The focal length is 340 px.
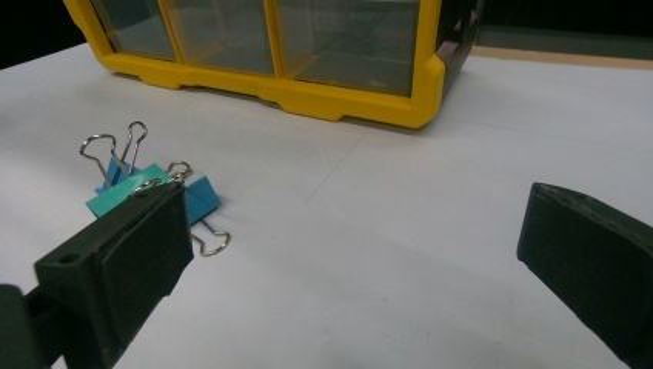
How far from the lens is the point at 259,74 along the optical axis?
0.976ft

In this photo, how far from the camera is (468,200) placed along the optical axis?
19.3 cm

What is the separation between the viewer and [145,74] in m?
0.361

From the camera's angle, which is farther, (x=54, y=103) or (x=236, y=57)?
(x=54, y=103)

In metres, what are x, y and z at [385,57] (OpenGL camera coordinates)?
(0.042, 0.089, -0.235)

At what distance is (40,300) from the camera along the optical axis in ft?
0.182

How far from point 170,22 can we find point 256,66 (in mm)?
98

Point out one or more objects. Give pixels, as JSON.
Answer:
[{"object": "clips", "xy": [125, 191]}]

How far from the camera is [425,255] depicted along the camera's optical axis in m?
0.166

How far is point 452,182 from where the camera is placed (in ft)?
0.678

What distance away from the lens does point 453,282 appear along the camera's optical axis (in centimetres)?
15.4

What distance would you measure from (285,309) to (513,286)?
0.102 metres

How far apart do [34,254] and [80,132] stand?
0.152m

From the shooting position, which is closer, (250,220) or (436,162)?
(250,220)

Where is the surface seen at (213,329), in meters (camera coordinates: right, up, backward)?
(-0.048, -0.063, -0.143)

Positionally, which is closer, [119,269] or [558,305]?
[119,269]

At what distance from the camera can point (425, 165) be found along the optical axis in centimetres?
22.2

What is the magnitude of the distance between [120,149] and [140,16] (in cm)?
15.2
